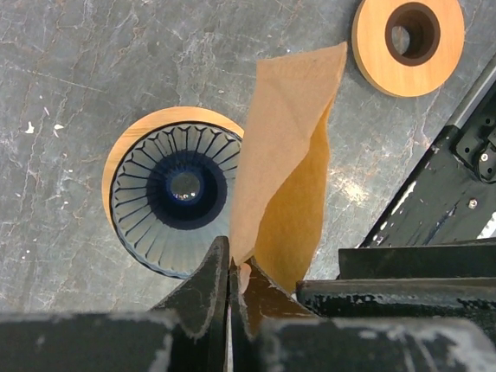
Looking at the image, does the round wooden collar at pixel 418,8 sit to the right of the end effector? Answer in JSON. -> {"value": true}
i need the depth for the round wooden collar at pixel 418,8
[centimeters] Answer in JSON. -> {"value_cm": 36.7}
